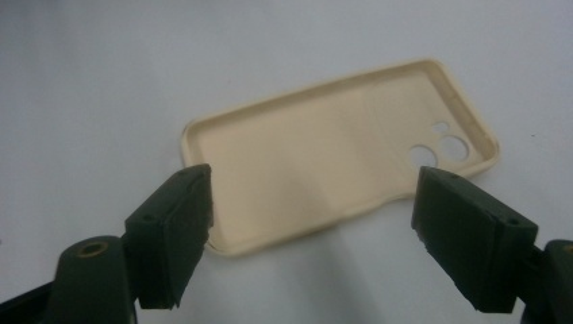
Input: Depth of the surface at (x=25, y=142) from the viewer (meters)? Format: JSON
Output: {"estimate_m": 0.174}
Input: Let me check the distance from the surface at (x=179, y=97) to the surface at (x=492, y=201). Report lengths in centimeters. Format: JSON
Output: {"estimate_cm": 17.3}
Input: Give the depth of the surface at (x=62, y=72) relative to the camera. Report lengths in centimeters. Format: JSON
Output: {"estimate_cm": 19.4}
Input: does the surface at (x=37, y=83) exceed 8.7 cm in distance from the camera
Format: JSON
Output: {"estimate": true}
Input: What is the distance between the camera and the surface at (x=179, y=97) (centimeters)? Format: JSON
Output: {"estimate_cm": 18.7}
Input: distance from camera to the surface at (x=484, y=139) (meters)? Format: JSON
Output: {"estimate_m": 0.169}
